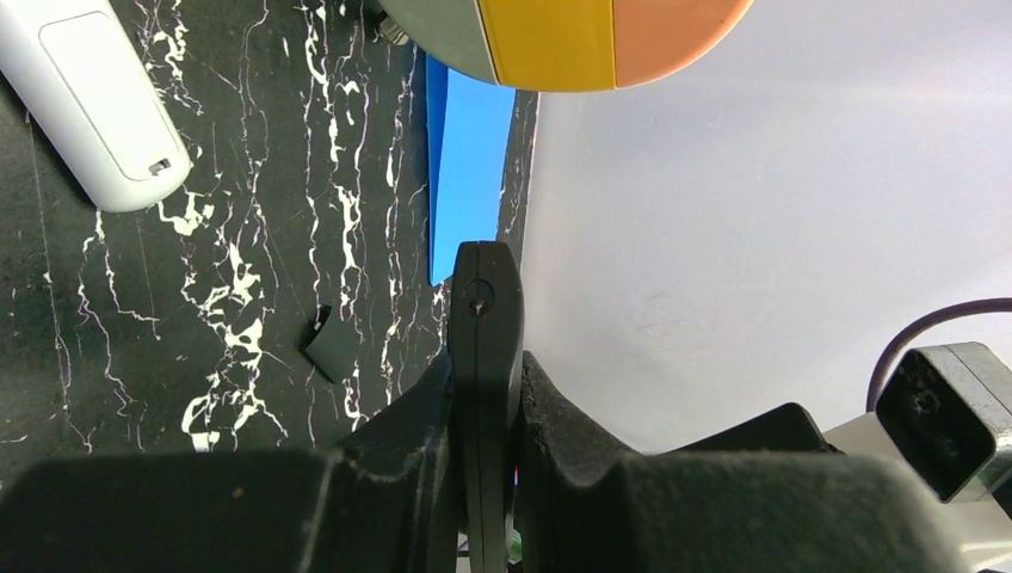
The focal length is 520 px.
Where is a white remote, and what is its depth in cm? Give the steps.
Location: (72, 68)
Opposite edges: (38, 124), (142, 66)
Span in the image = sqrt((142 - 38)**2 + (124 - 66)**2) = 119 px
Physical span ~ 4.4 cm
Distance from the camera = focal length * physical span / span in the image = 520 * 4.4 / 119 = 19.2 cm
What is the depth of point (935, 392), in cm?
18.0
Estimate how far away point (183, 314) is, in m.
0.270
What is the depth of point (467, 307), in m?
0.093
